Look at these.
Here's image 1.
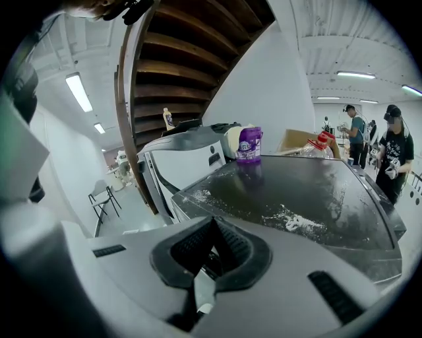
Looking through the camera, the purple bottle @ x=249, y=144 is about 17.5 in away.
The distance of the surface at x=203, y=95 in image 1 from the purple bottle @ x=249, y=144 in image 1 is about 56.5 in.
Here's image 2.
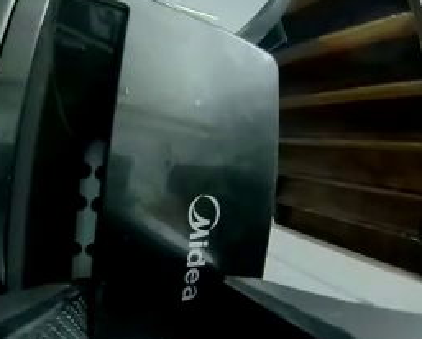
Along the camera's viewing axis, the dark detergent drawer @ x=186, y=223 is 3.7 in out.
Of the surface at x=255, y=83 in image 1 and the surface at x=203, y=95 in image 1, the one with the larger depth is the surface at x=203, y=95 in image 1.
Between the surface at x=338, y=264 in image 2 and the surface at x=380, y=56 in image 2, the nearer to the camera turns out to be the surface at x=380, y=56 in image 2.
